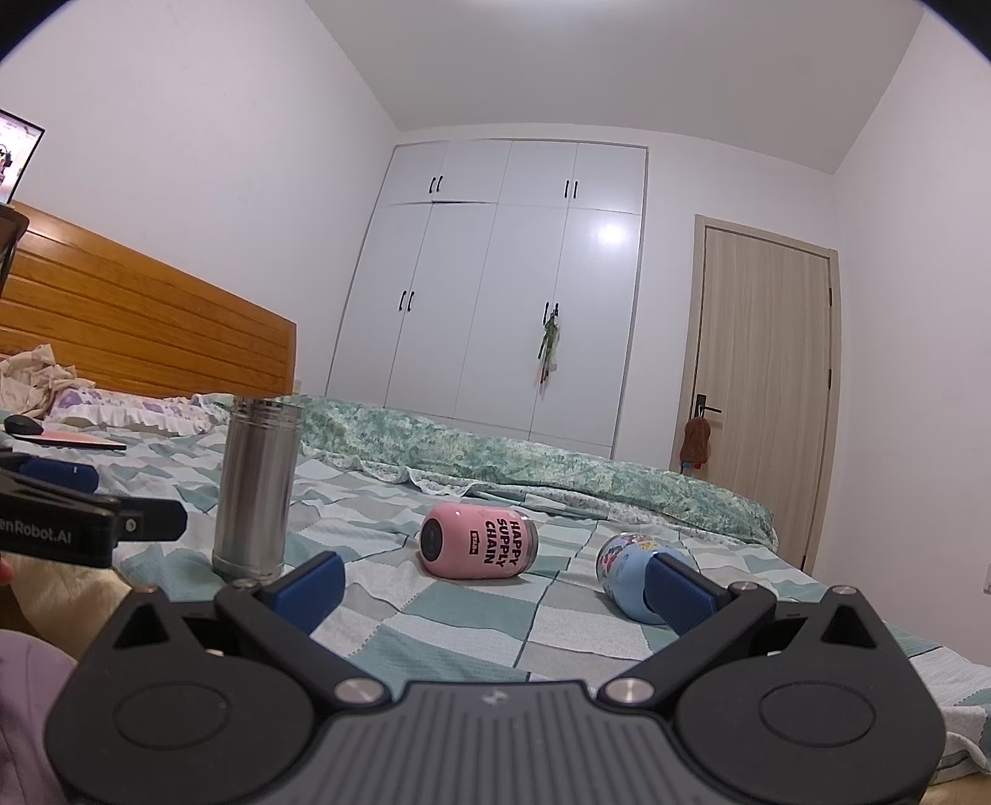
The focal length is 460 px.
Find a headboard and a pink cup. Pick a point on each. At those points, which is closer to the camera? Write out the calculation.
Headboard: pixel (139, 325), depth ≈ 125.3 cm
Pink cup: pixel (466, 540), depth ≈ 45.4 cm
Comparison: 45.4 < 125.3
Closer: pink cup
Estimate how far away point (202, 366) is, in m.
1.614
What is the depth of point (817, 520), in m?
1.992
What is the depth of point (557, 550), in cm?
68.5
